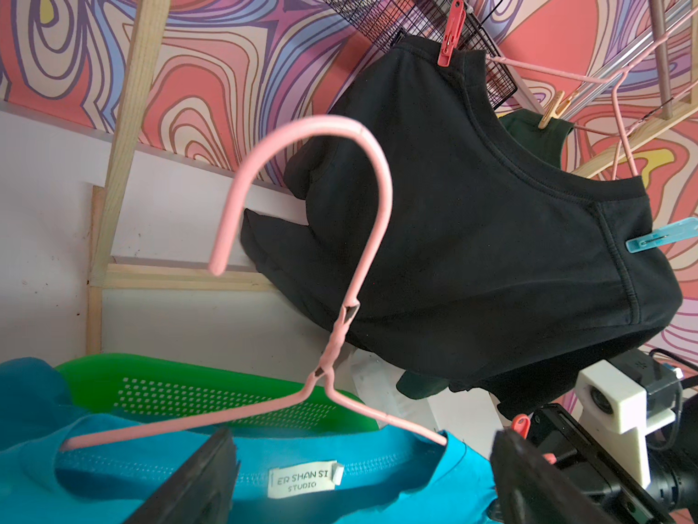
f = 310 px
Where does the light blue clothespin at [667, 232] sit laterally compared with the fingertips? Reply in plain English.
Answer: Just about 29.1 cm to the right.
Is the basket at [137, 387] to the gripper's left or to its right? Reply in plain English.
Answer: I'm going with left.
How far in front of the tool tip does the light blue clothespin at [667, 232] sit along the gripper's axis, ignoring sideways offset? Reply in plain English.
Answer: It's 21.3 cm.
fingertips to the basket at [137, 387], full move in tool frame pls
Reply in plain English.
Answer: It's 21.8 cm to the left, 14.2 cm down and 15.7 cm forward.
